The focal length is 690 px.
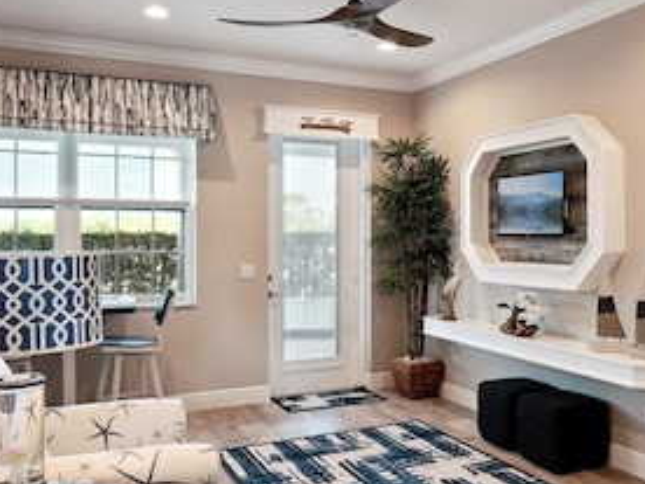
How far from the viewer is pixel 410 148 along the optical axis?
221 inches

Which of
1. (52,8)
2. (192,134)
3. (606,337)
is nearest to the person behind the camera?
(606,337)

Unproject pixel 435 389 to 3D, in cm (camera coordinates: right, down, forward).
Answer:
(95, 120, 558)

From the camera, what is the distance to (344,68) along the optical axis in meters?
5.67

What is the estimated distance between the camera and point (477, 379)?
5.16 metres

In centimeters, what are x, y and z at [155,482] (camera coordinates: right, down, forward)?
(-55, 81, 241)

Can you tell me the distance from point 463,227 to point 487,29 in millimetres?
1443

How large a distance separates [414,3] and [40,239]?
3.05 metres

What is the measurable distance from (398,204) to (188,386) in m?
2.16

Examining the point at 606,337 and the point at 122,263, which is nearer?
the point at 606,337

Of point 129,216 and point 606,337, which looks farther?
point 129,216

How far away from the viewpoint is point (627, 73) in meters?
3.74

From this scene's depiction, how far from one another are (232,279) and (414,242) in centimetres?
150

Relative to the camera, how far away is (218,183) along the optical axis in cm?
541

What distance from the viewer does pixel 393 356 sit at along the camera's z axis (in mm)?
5998

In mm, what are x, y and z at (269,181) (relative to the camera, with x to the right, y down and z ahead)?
(-398, -499, 5596)

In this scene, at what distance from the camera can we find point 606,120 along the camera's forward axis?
3.90m

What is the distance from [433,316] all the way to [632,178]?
2.16 metres

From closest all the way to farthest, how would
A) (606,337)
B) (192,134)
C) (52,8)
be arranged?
1. (606,337)
2. (52,8)
3. (192,134)

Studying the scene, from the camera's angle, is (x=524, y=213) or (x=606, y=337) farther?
(x=524, y=213)

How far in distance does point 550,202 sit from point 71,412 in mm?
2951

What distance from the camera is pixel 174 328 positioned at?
17.4ft

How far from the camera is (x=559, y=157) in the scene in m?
4.20
